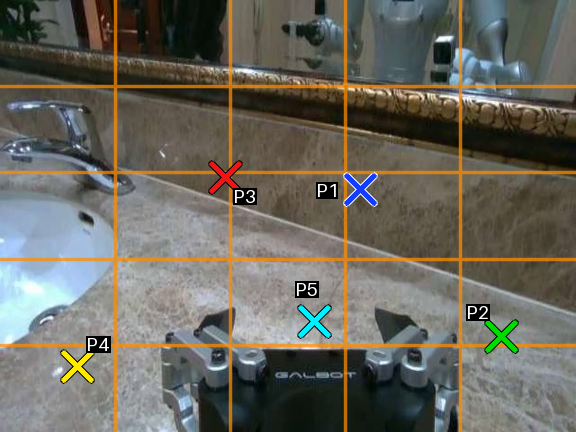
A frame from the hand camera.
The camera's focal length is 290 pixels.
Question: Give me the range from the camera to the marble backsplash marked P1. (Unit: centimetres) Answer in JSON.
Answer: {"answer_cm": 42.4}

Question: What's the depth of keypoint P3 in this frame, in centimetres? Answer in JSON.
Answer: {"answer_cm": 52.2}

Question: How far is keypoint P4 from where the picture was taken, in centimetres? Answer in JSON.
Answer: {"answer_cm": 27.1}

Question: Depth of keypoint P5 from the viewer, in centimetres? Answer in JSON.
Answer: {"answer_cm": 32.8}

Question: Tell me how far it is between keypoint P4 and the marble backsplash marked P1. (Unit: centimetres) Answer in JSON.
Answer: {"answer_cm": 36.4}

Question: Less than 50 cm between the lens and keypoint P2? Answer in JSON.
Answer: {"answer": true}

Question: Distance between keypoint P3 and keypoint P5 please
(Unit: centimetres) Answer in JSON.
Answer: {"answer_cm": 28.0}

